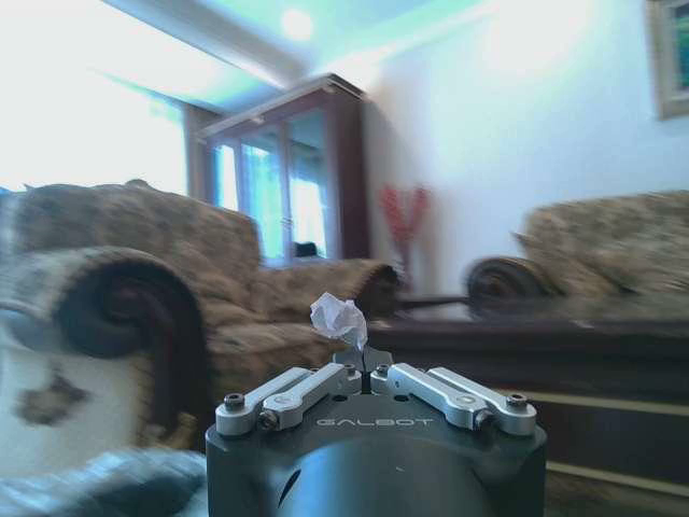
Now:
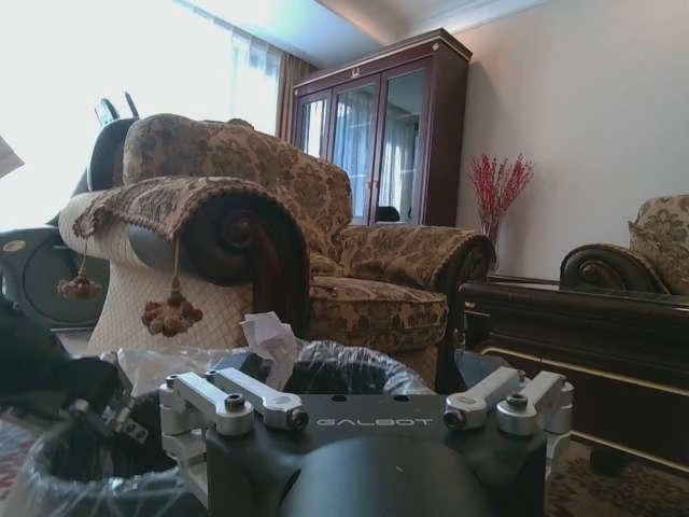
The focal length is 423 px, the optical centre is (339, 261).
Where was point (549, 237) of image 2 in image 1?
[457, 254]
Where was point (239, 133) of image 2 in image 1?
[134, 194]
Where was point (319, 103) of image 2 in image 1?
[226, 151]
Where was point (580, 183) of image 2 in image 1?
[476, 201]
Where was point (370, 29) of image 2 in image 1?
[268, 77]
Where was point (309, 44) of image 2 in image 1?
[211, 95]
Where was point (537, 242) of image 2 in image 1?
[448, 260]
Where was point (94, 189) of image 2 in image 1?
out of view
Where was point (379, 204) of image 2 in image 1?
[298, 241]
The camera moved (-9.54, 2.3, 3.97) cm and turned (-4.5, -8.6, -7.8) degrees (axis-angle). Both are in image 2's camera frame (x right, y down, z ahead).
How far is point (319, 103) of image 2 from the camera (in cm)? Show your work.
Match in image 1: (226, 151)
Lens distortion: small
With the camera's turn undone = (226, 151) rotated by (4.5, 8.6, 7.8) degrees = (308, 108)
Shift in x = 308 - 319 = -11 px
Pixels from centre = 308 - 339 = -31 px
Depth = (focal length · move right - pixels from centre · move ahead) / shift = (423 · (-9.54) - (-31) · 3.97) / (-11) = (-4035.42 - (-123.07)) / (-11) = -3912.35 / (-11) = 355.7 cm
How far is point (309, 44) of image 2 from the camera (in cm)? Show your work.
Match in image 1: (211, 95)
Lens distortion: small
With the camera's turn undone = (211, 95) rotated by (4.5, 8.6, 7.8) degrees = (300, 49)
Shift in x = 300 - 309 = -9 px, too small to triangulate
Depth by eye ≈ 361.5 cm
